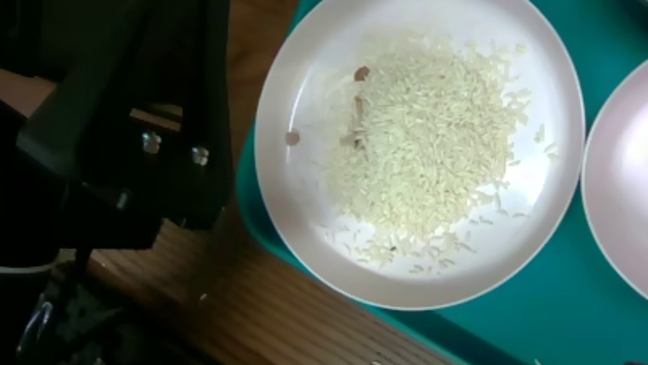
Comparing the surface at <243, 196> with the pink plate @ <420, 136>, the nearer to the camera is the pink plate @ <420, 136>.
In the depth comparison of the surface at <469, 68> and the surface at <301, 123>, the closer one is the surface at <469, 68>.
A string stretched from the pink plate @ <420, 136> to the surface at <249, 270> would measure 15.0 cm.
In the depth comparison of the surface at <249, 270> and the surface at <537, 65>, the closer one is the surface at <537, 65>.
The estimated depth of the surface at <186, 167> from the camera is 16.2 cm.
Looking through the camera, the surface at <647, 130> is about 23.8 cm away.
